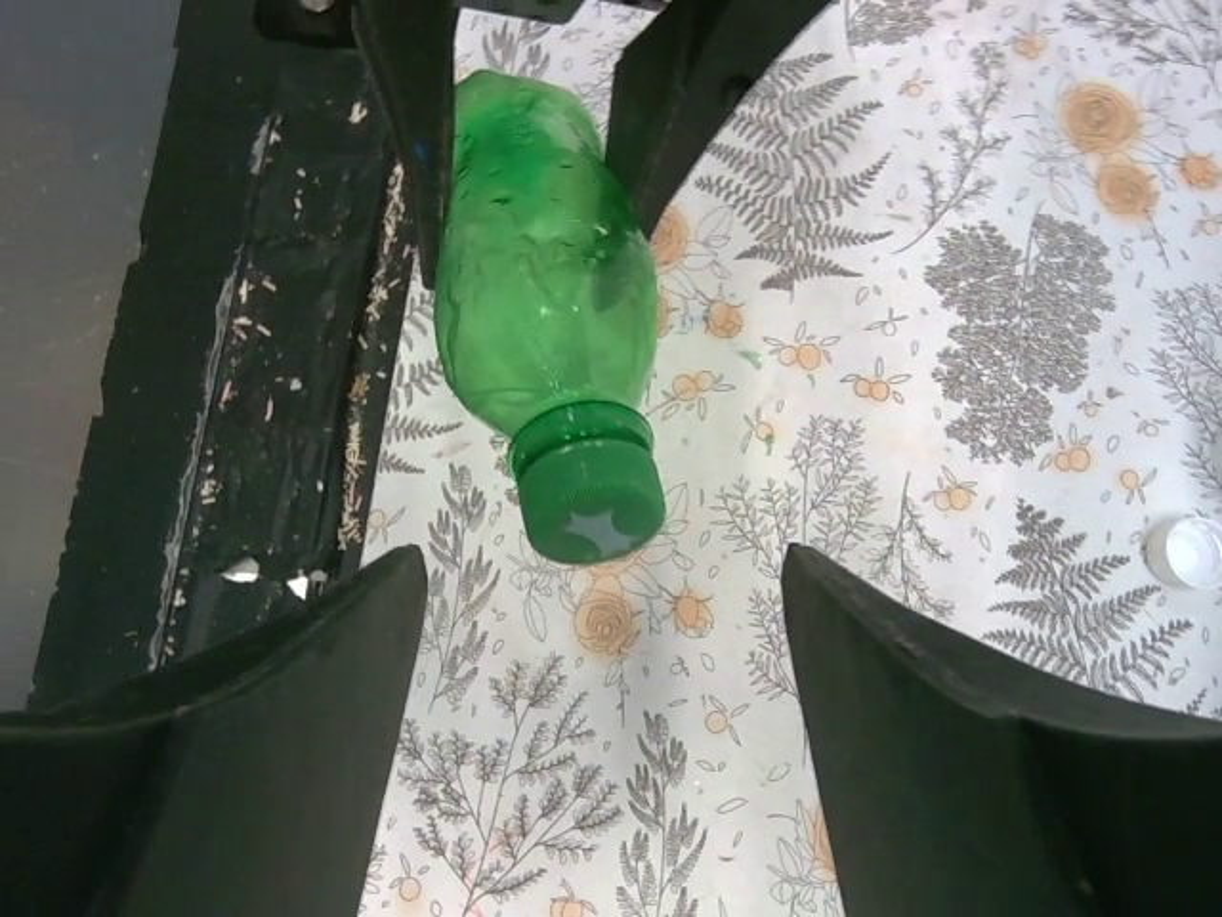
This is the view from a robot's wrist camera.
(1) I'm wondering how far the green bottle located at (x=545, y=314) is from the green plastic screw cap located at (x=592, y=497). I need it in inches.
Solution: They're about 1.8 in apart.
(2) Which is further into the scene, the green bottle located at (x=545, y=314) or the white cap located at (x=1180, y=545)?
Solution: The white cap sits farther back.
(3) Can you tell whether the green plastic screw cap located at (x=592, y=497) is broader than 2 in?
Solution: No.
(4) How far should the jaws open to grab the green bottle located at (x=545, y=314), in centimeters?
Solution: That'd be about 5.3 cm.
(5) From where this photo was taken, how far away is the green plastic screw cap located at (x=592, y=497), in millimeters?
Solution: The camera is 146 mm from the green plastic screw cap located at (x=592, y=497).
